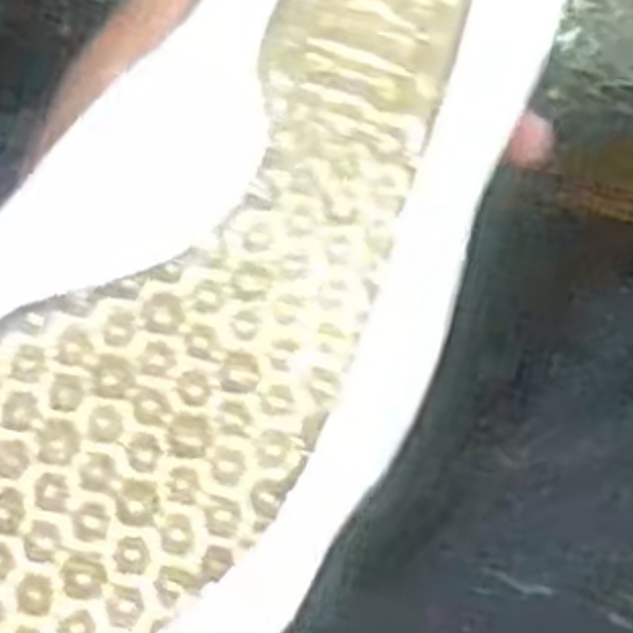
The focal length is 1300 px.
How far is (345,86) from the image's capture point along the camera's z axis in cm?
34.2

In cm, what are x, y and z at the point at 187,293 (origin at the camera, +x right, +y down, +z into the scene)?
(-3.2, -0.6, 31.8)

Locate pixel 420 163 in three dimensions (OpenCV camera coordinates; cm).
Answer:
(2.7, -4.0, 33.8)

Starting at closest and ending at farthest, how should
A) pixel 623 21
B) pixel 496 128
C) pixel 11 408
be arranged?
pixel 11 408
pixel 496 128
pixel 623 21

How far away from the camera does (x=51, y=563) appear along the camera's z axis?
11.44 inches

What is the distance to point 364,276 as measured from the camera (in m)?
0.327

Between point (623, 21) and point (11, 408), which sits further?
point (623, 21)

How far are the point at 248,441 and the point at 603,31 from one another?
0.227 meters

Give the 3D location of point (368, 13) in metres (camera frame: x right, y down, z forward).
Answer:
(0.014, -0.082, 0.352)

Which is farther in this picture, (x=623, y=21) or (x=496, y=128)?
(x=623, y=21)

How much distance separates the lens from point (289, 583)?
0.972ft

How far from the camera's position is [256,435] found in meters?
0.312

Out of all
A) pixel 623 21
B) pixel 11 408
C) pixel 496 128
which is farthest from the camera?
pixel 623 21

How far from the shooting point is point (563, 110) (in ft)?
1.521

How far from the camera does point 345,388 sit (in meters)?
0.317

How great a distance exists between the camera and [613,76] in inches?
18.09

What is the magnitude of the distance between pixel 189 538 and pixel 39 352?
0.057 m

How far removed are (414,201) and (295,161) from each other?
3.2cm

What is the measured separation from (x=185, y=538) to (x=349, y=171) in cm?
10.2

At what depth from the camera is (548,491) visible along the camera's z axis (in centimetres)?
43.6

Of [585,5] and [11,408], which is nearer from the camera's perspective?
[11,408]

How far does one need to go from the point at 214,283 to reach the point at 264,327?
1.7 centimetres
